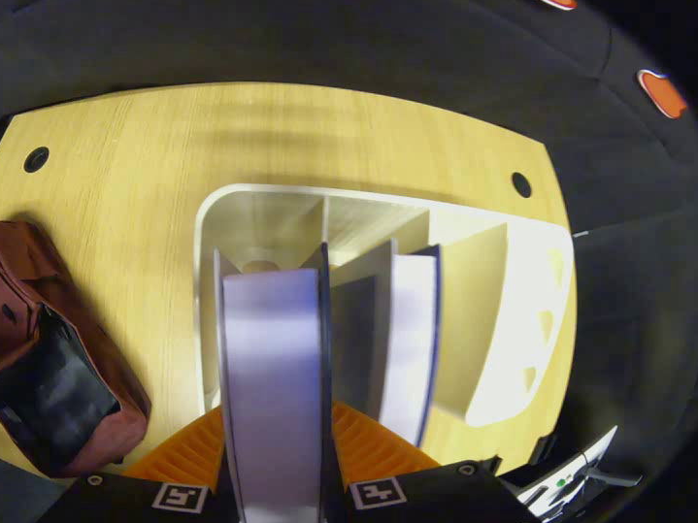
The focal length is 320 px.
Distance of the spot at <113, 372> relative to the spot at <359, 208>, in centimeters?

Approx. 33.7 cm

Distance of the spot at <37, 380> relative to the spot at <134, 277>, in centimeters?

Approx. 22.0 cm

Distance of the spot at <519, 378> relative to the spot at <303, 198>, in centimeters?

Approx. 30.5 cm

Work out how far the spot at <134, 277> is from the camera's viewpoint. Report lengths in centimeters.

Approx. 32.9 cm

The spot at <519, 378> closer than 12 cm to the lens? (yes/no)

No

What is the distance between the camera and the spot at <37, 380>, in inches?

Approx. 8.5 in

